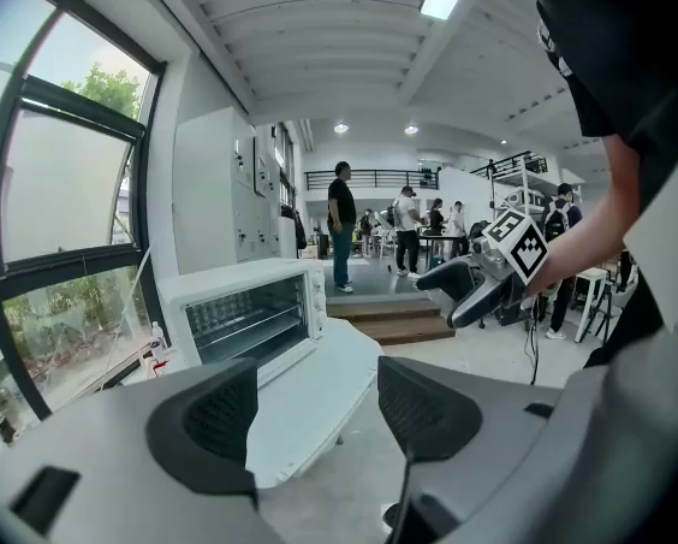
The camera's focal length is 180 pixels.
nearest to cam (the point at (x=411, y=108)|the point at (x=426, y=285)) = The point at (x=426, y=285).
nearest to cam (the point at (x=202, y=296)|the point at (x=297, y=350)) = The point at (x=202, y=296).
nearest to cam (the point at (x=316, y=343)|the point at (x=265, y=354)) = The point at (x=265, y=354).
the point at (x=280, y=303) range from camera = 609 mm.
